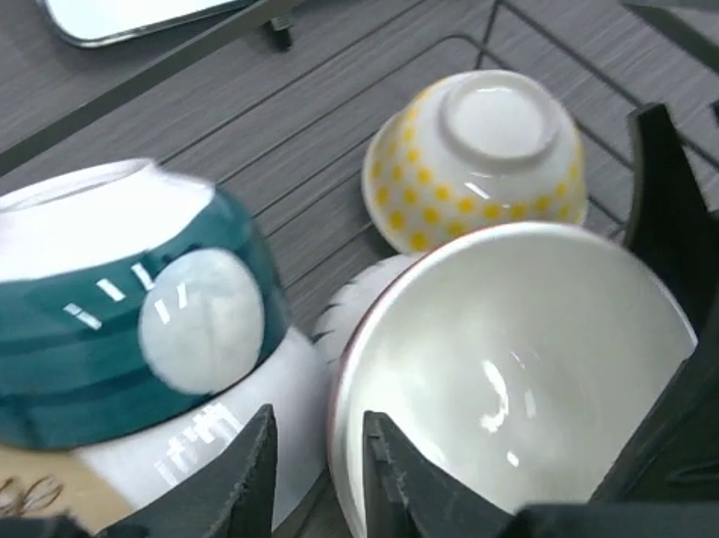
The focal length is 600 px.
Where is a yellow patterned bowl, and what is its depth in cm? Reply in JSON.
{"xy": [483, 152], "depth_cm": 27.7}
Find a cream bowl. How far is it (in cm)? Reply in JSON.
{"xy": [521, 352], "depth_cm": 20.9}
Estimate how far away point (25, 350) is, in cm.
15.7
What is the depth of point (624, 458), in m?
0.16
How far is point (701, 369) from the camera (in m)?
0.14
